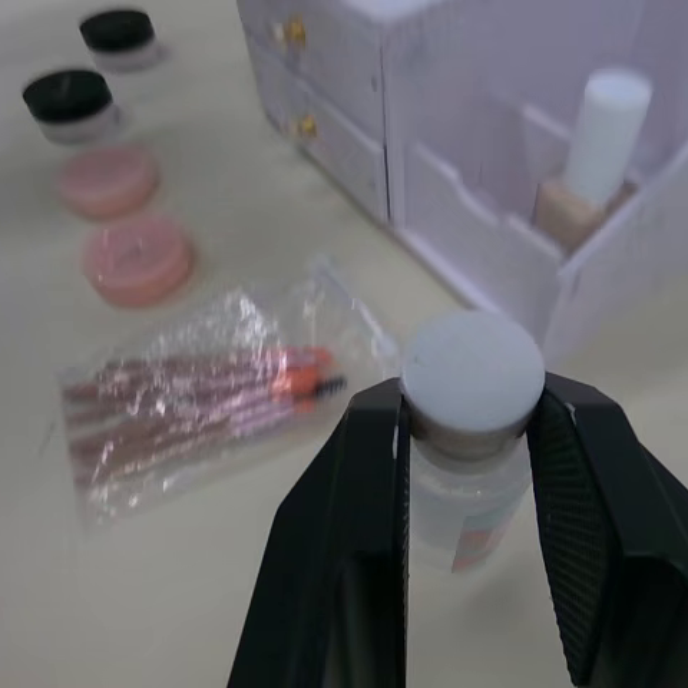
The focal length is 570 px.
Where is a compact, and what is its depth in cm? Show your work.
Location: (119, 36)
Endpoints: (92, 53), (153, 28)
Apparent size = √((153 − 92)² + (53 − 28)²) = 66 px
Actual size ≈ 5.0 cm
Distance = focal length × actual size / apparent size = 570 × 5.0 / 66 = 43.2 cm
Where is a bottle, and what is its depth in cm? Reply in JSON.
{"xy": [472, 376], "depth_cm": 8.9}
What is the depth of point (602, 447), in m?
0.07
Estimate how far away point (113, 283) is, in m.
0.29
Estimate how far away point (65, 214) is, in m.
0.35
